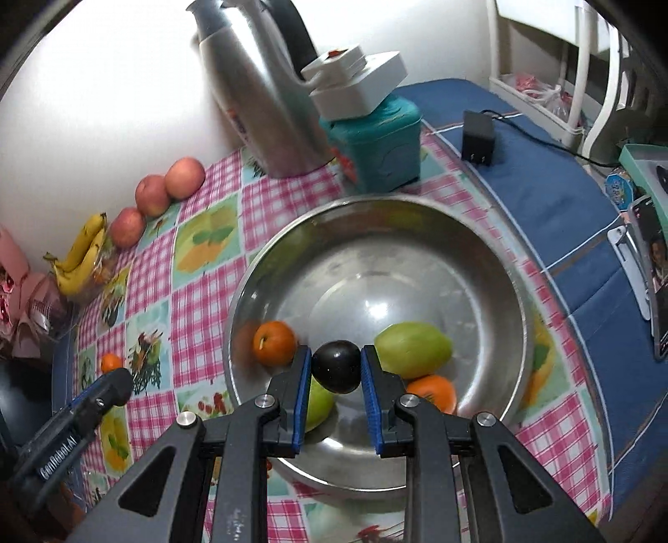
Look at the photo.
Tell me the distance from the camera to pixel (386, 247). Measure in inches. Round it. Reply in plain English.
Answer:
The image puts pixel (386, 247) at a depth of 9in.
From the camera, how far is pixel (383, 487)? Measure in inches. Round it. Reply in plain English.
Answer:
Measured from the camera, pixel (383, 487) is 5in away.
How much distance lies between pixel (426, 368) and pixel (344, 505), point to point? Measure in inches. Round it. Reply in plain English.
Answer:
Pixel (426, 368) and pixel (344, 505) sit about 5in from each other.
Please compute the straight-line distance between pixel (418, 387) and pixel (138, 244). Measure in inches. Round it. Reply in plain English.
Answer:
Going straight from pixel (418, 387) to pixel (138, 244) covers 20in.
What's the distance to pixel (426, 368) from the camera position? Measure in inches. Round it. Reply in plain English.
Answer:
From where the picture was taken, pixel (426, 368) is about 6in away.
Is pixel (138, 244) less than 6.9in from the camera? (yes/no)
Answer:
no
